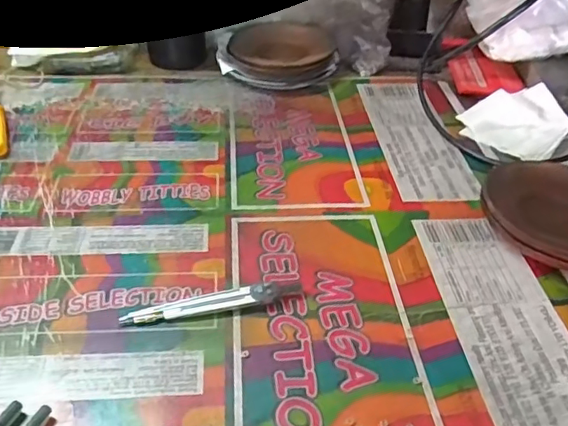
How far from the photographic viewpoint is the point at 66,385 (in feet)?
0.985

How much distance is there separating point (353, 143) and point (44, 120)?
286mm

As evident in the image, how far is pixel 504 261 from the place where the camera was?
1.295 ft

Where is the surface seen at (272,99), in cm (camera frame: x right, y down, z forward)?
(-1.2, -11.7, 56.8)

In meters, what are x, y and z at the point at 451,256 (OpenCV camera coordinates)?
(0.120, 0.031, 0.396)

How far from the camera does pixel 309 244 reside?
0.397 m

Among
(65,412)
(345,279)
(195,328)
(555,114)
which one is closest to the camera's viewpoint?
(65,412)

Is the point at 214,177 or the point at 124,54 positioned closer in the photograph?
the point at 214,177

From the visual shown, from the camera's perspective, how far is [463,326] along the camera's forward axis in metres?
0.346

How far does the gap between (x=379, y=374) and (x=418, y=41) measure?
437 millimetres

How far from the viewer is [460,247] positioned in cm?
40.3

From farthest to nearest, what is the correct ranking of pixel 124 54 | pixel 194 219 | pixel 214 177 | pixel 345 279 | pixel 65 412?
pixel 124 54, pixel 214 177, pixel 194 219, pixel 345 279, pixel 65 412

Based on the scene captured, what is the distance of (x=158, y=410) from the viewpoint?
0.291 meters

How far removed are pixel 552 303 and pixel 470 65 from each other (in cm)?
36.2

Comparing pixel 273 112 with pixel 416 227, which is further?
pixel 273 112

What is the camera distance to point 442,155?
50.1 centimetres

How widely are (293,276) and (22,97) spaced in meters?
0.350

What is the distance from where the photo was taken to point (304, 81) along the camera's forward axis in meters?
0.587

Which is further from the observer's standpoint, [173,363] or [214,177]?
[214,177]

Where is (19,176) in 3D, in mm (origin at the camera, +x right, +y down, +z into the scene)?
(-212, -29, 445)

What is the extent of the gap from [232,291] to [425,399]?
0.437 ft

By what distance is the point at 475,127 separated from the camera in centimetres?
53.6

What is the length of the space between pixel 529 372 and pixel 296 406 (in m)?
0.139
